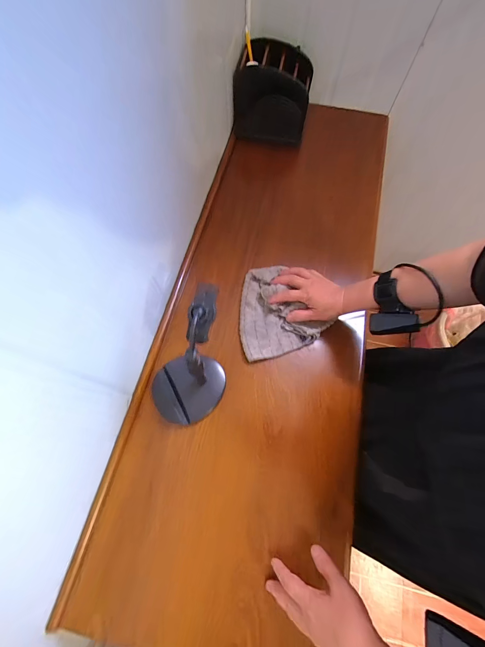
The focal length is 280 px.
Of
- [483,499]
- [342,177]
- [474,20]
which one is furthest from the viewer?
[342,177]

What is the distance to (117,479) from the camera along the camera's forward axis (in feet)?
1.525

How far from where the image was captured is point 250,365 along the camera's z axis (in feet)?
1.738

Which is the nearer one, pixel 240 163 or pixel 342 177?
pixel 240 163

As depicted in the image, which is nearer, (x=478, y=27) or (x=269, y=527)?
(x=269, y=527)

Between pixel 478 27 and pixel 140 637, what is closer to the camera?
pixel 140 637

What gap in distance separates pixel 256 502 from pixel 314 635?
0.521ft

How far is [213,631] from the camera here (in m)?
0.385

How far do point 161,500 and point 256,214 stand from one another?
0.801 m

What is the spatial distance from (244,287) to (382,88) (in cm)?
88.6

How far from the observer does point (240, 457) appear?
18.81 inches

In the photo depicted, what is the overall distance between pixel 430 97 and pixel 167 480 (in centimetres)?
106.6

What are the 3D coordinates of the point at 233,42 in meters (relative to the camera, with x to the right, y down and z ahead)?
(-0.024, -0.729, 0.734)

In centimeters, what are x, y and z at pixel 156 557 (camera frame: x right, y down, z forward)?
(-12.7, 34.7, 42.0)

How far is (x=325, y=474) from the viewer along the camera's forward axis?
0.461 metres

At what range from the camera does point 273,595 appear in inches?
15.51

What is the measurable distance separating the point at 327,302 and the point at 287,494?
0.328 metres

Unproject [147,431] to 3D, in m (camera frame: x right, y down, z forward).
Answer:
(-0.164, 0.186, 0.486)

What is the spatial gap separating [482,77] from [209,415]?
107.0 cm

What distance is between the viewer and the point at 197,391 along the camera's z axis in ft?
1.646

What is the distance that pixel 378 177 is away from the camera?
0.926m

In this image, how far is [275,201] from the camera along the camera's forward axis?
0.889m

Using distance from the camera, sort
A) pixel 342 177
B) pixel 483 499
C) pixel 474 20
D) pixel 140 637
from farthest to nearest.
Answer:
pixel 342 177 > pixel 474 20 > pixel 140 637 > pixel 483 499
